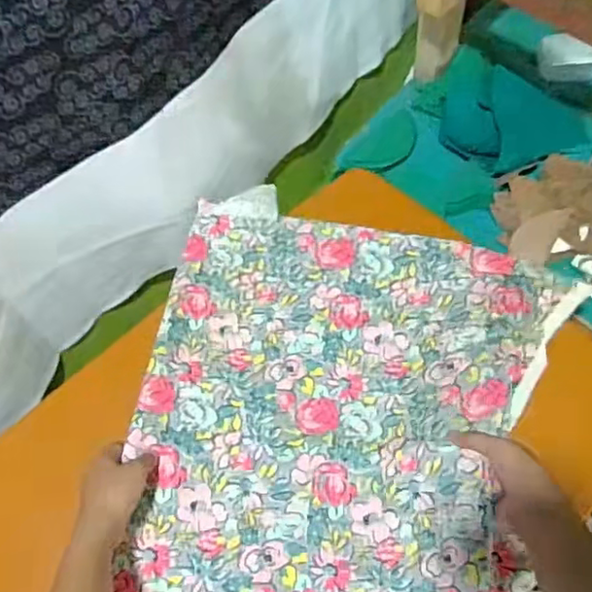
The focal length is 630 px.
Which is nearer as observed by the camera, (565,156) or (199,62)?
(199,62)

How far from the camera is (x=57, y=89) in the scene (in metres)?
0.585

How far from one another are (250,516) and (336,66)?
2.023ft

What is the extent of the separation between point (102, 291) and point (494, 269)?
46.2cm

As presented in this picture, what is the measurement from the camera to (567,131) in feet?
2.945

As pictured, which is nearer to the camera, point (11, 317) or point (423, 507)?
point (423, 507)

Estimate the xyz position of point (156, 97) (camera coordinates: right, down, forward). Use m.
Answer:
(-0.137, -0.188, 0.661)

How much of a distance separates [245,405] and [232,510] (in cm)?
11.1

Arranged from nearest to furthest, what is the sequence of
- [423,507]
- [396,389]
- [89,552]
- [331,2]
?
1. [89,552]
2. [423,507]
3. [396,389]
4. [331,2]

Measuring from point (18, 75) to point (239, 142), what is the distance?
31.4 centimetres

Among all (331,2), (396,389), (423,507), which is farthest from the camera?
(331,2)

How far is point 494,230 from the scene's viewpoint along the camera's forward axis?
2.764 ft

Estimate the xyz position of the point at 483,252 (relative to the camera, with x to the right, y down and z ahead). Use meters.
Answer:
(0.209, -0.044, 0.714)

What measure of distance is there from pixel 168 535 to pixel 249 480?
9.4cm

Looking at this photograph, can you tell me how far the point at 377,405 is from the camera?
2.121 feet

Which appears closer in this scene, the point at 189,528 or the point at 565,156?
the point at 189,528

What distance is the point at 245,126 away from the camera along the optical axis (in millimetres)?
819

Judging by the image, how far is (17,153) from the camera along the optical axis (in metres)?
0.597

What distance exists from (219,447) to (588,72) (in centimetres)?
75.9

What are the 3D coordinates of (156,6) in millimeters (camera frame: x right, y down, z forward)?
(-123, -247, 605)

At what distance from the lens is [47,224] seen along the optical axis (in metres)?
0.667

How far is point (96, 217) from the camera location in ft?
2.311

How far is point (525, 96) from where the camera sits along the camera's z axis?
2.956ft
